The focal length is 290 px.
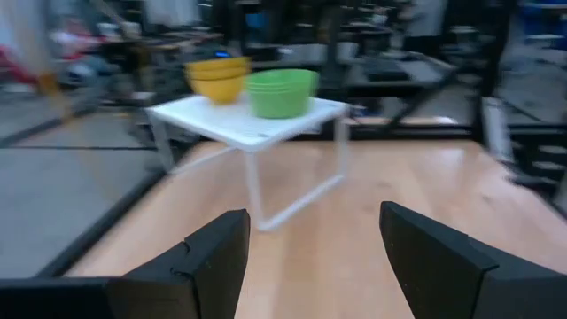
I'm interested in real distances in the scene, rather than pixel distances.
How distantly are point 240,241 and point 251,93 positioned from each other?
0.395m

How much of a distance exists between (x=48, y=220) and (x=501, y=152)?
8.212 feet

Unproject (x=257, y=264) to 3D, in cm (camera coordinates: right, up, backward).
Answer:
(-4.0, -14.3, -40.1)

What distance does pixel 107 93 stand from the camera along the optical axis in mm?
3978

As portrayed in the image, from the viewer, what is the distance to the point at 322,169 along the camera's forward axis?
0.629 meters

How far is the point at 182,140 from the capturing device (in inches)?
29.41

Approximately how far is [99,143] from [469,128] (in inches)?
134.96

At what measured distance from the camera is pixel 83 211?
199.7cm

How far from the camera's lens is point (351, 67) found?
116.5cm

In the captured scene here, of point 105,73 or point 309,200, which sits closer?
point 309,200

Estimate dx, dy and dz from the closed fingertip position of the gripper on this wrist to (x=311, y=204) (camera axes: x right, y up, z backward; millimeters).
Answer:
(36, -56, -409)

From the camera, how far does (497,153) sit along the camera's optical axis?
61.8cm

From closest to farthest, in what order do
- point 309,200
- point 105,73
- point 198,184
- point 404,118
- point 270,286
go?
point 270,286, point 309,200, point 198,184, point 404,118, point 105,73

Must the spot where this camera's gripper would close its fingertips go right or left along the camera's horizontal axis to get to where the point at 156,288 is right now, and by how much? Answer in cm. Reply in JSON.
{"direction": "left", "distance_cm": 3.1}

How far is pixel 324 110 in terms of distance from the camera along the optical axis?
49.5 centimetres

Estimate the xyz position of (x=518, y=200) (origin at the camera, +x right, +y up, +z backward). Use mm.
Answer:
(397, -65, -484)

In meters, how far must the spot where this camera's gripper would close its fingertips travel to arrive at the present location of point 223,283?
0.045

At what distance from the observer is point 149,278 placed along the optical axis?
0.057 meters

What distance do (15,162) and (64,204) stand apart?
1311 millimetres

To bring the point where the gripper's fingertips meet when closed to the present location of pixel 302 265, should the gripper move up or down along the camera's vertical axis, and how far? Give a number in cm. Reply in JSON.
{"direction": "down", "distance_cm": 12.2}

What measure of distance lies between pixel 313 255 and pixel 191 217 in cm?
23.0

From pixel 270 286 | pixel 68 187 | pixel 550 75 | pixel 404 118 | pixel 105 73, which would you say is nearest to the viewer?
pixel 270 286

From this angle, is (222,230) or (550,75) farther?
(550,75)

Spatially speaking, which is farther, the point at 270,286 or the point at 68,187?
the point at 68,187

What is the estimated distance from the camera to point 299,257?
1.338 feet

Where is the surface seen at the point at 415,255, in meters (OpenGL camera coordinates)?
(0.037, -0.027, -0.082)

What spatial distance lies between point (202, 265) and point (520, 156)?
867 mm
